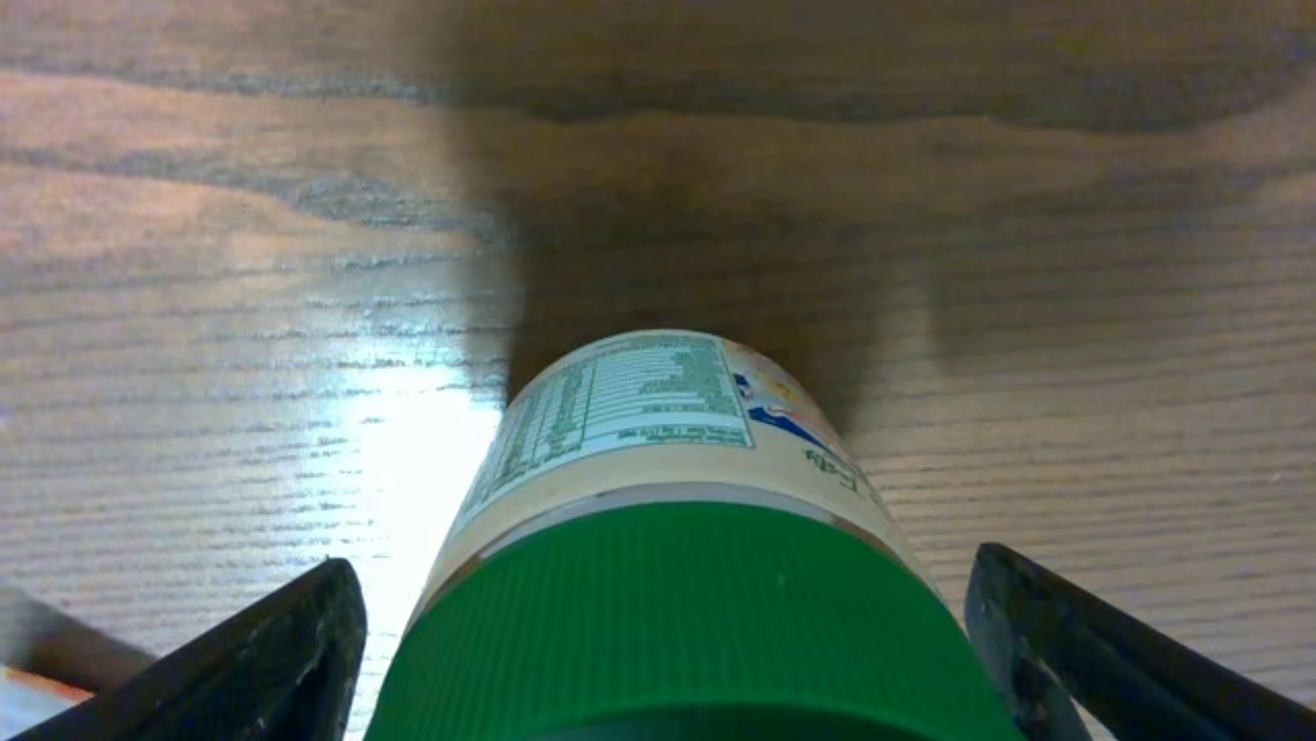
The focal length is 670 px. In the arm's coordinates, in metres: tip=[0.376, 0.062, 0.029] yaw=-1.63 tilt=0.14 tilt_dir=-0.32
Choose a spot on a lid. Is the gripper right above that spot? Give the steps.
Lid: pixel (696, 618)
Where the gripper would land: (644, 486)
Offset right in the picture ≈ 0.003 m
Offset up in the picture ≈ 0.022 m, after correcting for the viewing angle (in raw pixels, the point is below the landing spot)
Picture right, in the arm's axes = (cos(yaw), sin(yaw)) = (cos(-1.63), sin(-1.63)) = (-0.059, -0.998)
Picture up, in the arm's axes = (-sin(yaw), cos(yaw)) = (0.998, -0.059)
Move = offset right × picture right + offset up × picture up = 0.003 × (-0.059, -0.998) + 0.022 × (0.998, -0.059) = (0.022, -0.004) m
Target = tip + move = (0.376, 0.062) + (0.022, -0.004) = (0.398, 0.058) m
Distance to move = √(0.022² + (-0.004)²) = 0.022 m
Lined up (within 0.02 m)? 0.022 ≥ 0.02, so no
